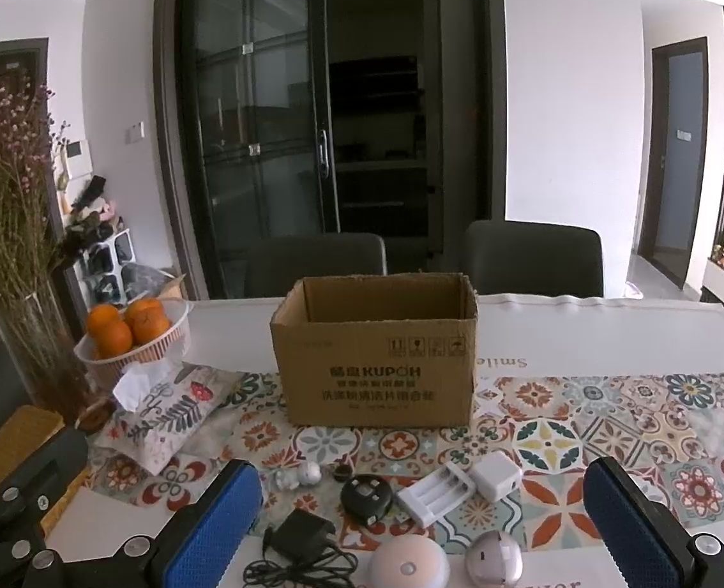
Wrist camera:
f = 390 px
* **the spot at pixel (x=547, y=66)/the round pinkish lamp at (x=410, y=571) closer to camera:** the round pinkish lamp at (x=410, y=571)
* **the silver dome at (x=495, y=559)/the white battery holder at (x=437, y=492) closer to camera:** the silver dome
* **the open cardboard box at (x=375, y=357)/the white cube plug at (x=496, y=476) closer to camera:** the white cube plug
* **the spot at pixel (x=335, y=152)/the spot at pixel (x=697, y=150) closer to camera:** the spot at pixel (x=335, y=152)
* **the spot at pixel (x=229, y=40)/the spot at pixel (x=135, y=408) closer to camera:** the spot at pixel (x=135, y=408)
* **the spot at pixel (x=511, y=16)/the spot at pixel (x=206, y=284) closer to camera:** the spot at pixel (x=511, y=16)
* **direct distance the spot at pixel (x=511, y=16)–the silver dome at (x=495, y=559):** 167.9 cm
